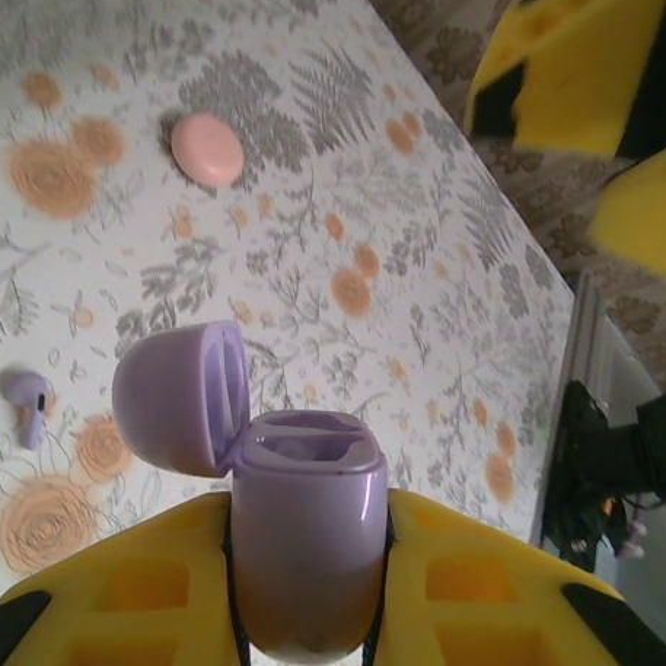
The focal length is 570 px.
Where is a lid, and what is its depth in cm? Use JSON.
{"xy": [179, 381], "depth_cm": 7.4}
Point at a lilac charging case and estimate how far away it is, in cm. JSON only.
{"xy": [309, 502], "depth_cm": 6.6}
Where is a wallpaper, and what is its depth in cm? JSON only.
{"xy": [15, 222], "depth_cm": 27.6}
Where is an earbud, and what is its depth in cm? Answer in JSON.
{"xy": [24, 388], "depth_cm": 24.3}
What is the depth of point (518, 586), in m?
0.067
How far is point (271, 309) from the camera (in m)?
0.368
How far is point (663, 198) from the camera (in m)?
0.107
